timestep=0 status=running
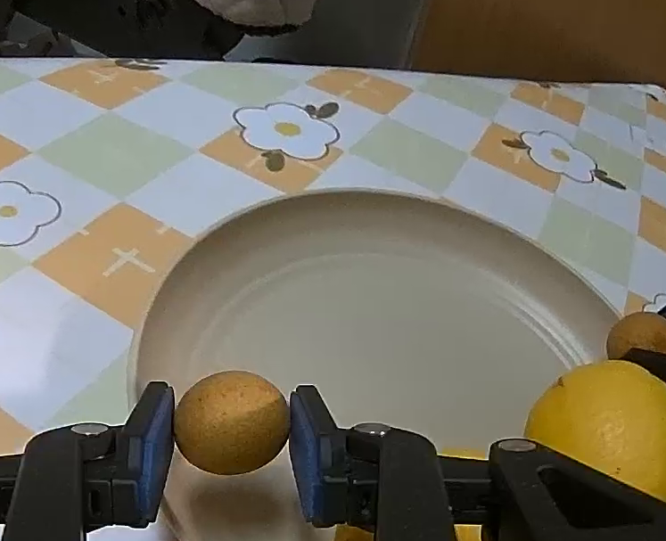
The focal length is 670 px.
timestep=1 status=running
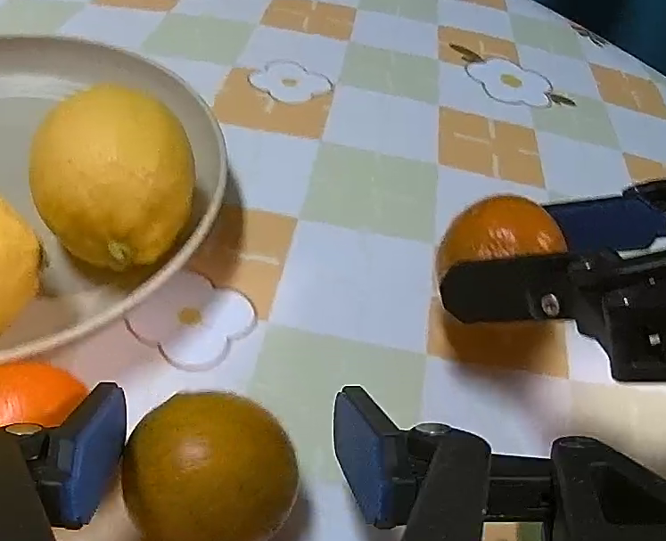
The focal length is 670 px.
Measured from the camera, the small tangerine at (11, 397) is 15.0cm away.
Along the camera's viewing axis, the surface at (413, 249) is 26.4cm out.
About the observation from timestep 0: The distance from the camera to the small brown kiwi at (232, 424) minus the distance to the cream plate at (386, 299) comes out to -11.6cm.
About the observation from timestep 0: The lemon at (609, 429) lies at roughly 17.9cm from the camera.
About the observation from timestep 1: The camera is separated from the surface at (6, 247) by 17.0cm.
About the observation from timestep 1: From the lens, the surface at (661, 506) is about 7.9cm away.
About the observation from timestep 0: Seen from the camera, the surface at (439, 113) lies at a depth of 41.0cm.
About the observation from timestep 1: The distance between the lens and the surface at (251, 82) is 33.2cm.
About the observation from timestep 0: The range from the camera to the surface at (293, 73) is 40.8cm.
